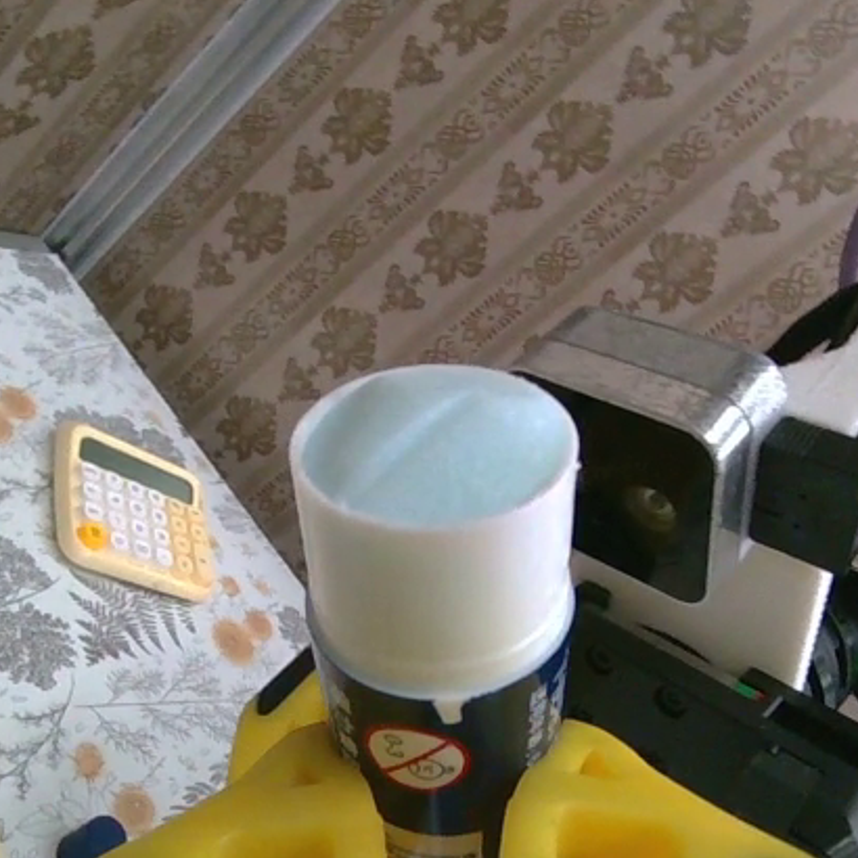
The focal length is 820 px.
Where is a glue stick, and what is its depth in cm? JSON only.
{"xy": [432, 471], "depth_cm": 6.7}
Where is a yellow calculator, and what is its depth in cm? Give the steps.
Position in the image: (130, 511)
Opposite edges: (56, 487), (207, 535)
Size in the image = √((207 − 56)² + (535 − 487)²) = 158 px
Physical size ≈ 12.1 cm
Distance from the camera = focal length × physical size / size in the image = 820 × 12.1 / 158 = 62.8 cm
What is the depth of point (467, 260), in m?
0.731
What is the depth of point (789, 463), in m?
0.128
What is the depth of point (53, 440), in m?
0.607
